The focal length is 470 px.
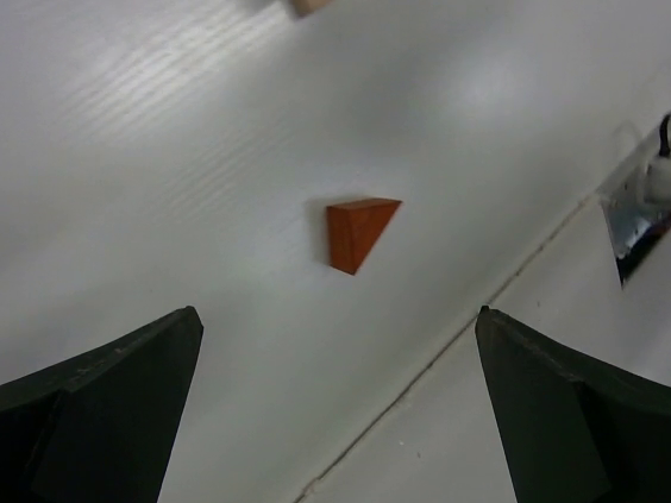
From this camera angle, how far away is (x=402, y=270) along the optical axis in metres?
0.346

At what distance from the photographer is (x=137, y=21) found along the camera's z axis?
0.235 meters

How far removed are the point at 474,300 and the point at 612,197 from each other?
205mm

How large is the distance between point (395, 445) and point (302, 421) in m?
0.090

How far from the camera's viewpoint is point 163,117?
0.813 feet

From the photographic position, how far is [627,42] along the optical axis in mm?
440

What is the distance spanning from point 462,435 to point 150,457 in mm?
348

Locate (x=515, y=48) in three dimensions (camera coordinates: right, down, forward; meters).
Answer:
(0.144, -0.162, 0.366)

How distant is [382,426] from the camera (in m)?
0.356

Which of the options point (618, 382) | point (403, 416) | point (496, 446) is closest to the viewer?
point (618, 382)

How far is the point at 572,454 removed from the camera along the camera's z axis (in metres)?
0.082

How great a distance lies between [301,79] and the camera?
0.282 meters

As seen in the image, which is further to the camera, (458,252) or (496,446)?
(496,446)

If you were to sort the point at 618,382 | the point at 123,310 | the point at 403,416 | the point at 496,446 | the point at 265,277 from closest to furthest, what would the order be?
the point at 618,382
the point at 123,310
the point at 265,277
the point at 403,416
the point at 496,446

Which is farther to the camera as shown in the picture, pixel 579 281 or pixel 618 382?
pixel 579 281

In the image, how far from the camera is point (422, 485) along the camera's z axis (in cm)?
39.1

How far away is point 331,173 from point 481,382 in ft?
0.776

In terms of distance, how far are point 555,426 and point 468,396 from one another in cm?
33.2

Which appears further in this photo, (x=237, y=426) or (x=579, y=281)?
(x=579, y=281)

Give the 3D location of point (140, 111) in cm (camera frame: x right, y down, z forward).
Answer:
(-9.9, -7.1, 24.2)

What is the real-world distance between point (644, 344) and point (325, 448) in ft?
1.469

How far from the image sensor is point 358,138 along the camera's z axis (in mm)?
308

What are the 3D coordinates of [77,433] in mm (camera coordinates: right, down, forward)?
(-48, 34, 88)
